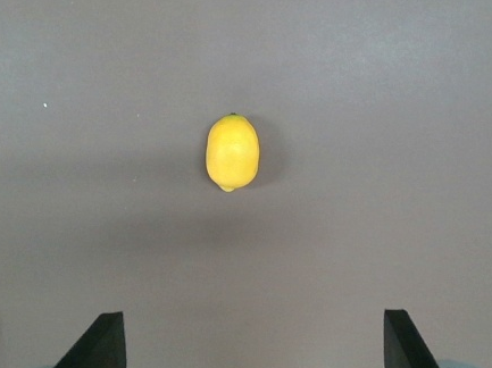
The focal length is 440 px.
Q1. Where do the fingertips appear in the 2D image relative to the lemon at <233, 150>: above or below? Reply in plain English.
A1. In the 2D image, the fingertips are below the lemon at <233, 150>.

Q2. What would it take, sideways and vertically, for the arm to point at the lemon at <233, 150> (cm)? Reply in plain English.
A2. Shift 4.1 cm to the left and 3.1 cm up.

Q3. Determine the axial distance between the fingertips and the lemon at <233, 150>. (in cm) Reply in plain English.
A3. 32.9 cm ahead.

